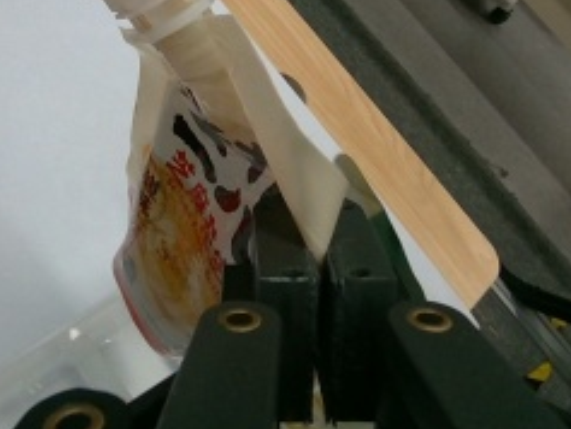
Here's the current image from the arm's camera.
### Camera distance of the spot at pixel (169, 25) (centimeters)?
approx. 8.6 centimeters

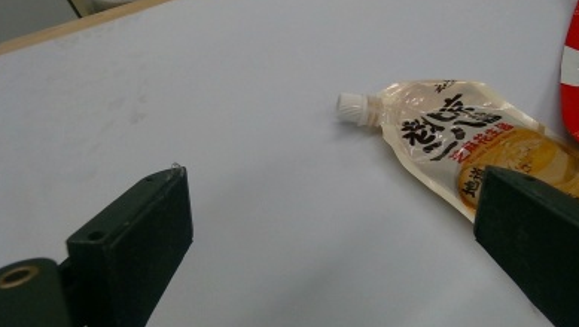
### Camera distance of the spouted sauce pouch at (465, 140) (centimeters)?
approx. 18.0 centimeters

